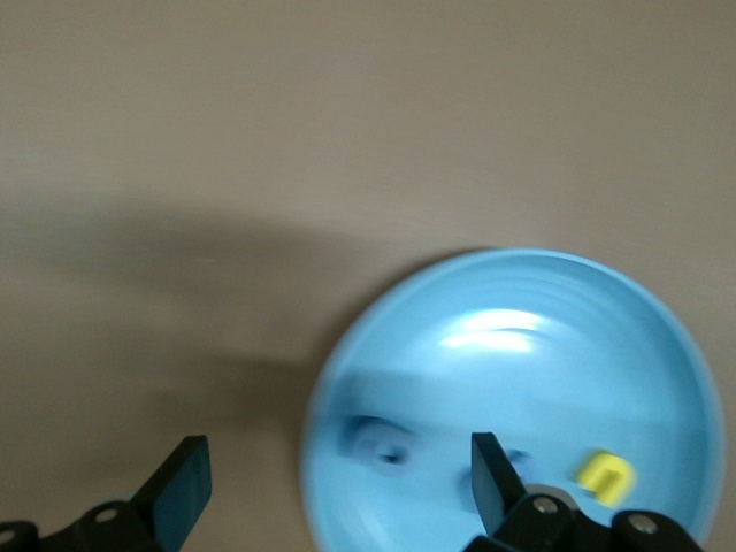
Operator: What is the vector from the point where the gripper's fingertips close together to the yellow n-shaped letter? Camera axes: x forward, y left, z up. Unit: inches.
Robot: (2.4, -5.2, -1.6)
